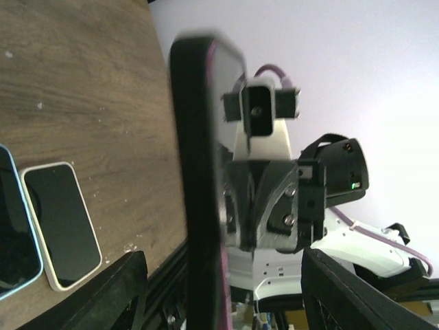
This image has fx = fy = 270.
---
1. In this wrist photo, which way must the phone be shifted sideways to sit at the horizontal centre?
right
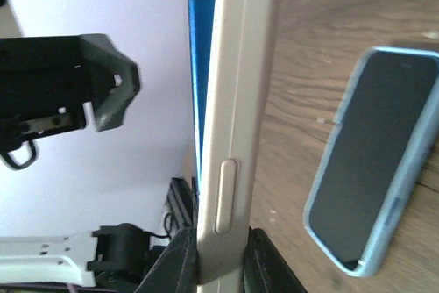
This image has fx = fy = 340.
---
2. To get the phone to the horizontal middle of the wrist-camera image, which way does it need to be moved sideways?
left
